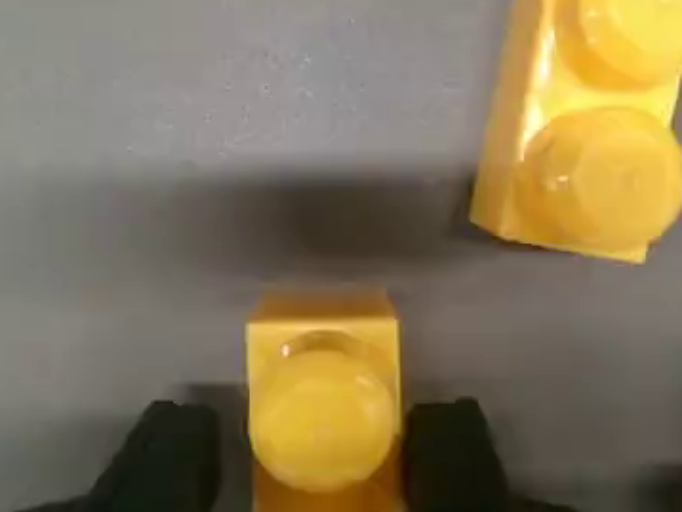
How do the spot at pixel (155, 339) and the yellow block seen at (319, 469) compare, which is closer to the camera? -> The yellow block seen at (319, 469).
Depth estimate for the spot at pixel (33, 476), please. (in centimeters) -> 19.0 centimeters.
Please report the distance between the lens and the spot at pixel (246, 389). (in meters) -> 0.188 meters.
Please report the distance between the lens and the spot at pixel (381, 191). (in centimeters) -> 18.3 centimeters.
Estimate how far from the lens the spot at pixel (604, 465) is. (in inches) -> 7.5 inches.
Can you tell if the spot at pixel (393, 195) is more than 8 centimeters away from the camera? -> Yes.
